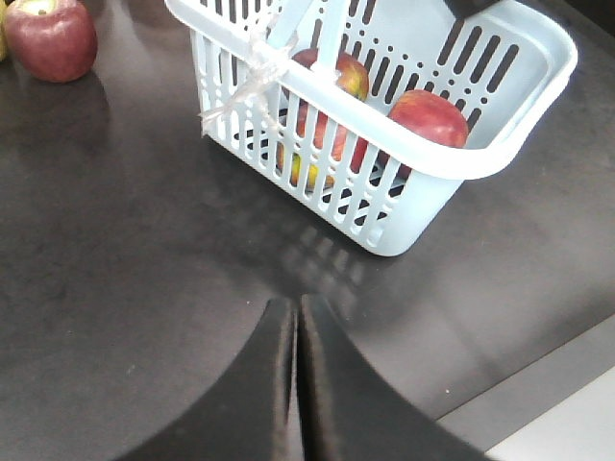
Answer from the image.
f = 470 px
Depth-wise, the surface at (469, 250) exceeds the surface at (50, 303) by 0.077 metres.
Of the surface at (334, 114) and the surface at (536, 343), the more remote from the camera is the surface at (536, 343).
In the depth comparison of the surface at (100, 133) and the surface at (540, 81), the closer one is the surface at (540, 81).
